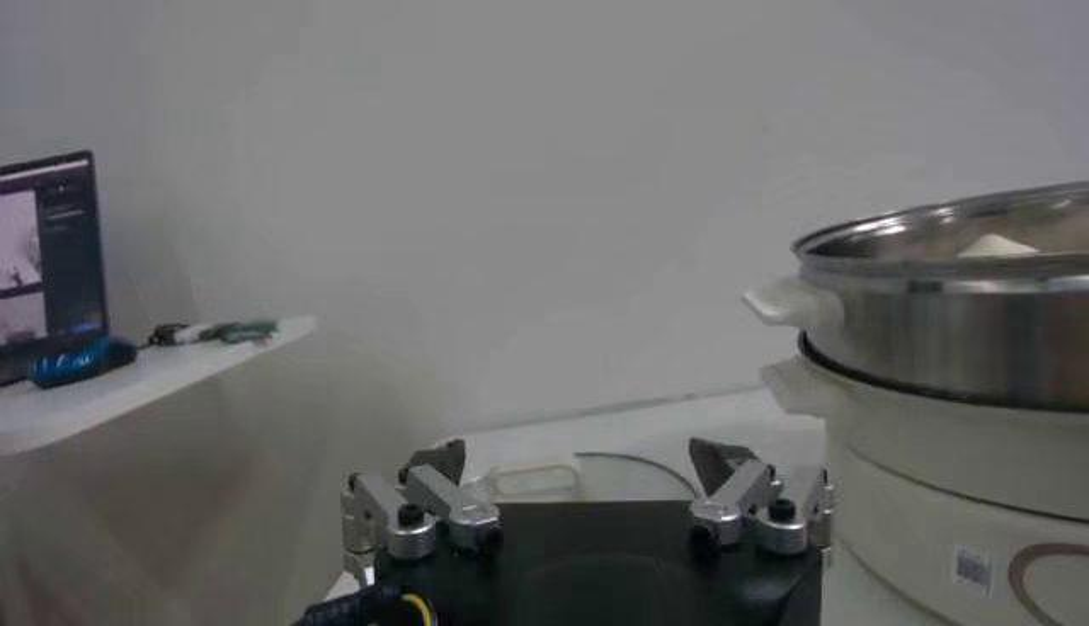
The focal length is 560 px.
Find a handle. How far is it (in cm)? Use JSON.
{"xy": [788, 303], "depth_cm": 34.1}
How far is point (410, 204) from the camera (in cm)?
72.6
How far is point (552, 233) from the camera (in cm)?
71.9
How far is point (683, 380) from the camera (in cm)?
74.7
